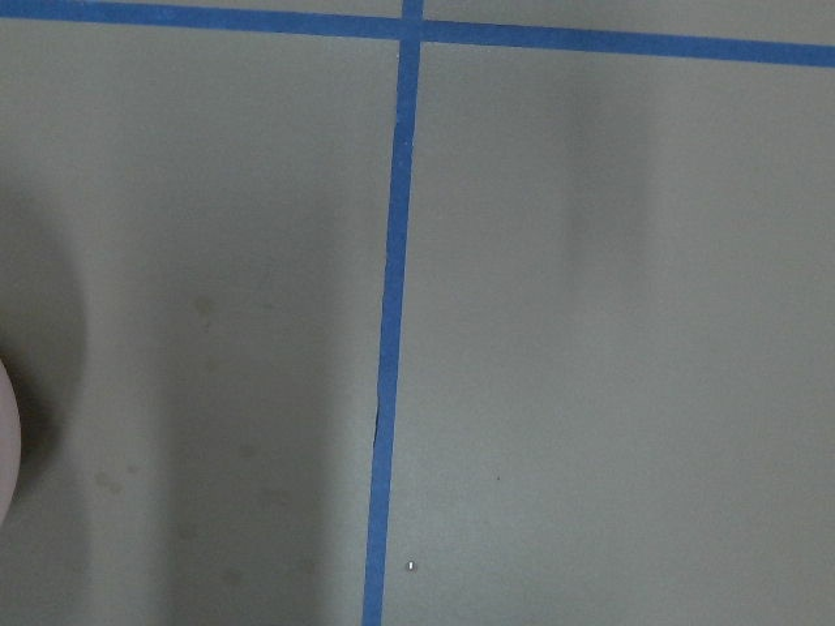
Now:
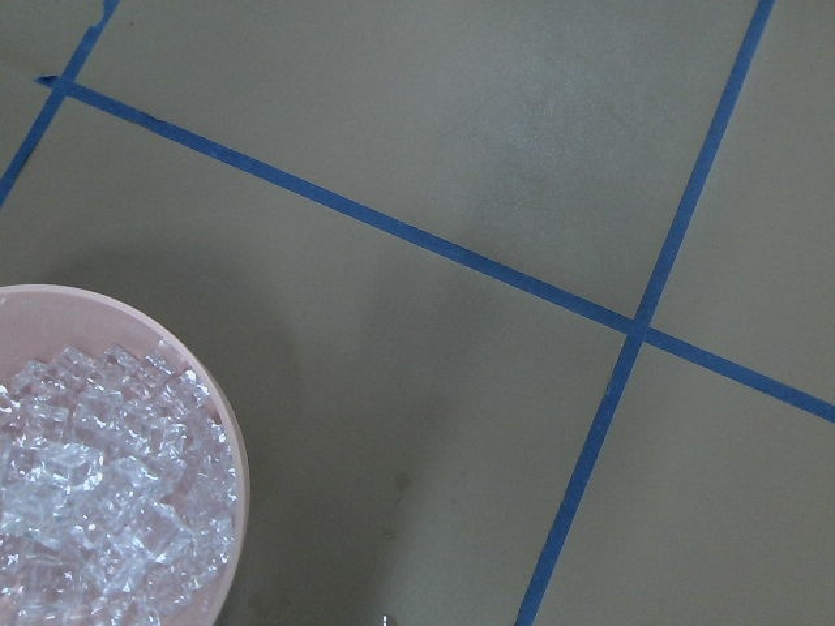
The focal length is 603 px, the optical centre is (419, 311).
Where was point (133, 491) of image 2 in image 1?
out of view
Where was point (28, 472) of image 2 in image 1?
out of view
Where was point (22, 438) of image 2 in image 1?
out of view
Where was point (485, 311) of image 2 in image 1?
[223, 75]
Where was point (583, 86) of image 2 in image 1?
out of view
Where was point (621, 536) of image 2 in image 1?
[464, 277]
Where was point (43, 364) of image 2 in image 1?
out of view
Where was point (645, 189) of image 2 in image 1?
out of view
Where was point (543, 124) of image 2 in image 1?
out of view
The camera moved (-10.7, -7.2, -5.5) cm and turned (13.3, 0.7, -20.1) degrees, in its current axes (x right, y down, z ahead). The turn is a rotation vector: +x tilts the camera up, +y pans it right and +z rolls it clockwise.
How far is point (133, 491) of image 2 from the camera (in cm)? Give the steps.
In image 1: out of view, so can't triangulate
Depth ~ 31.6 cm
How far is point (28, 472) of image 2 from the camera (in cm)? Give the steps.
In image 1: out of view, so can't triangulate
Depth ~ 31.3 cm
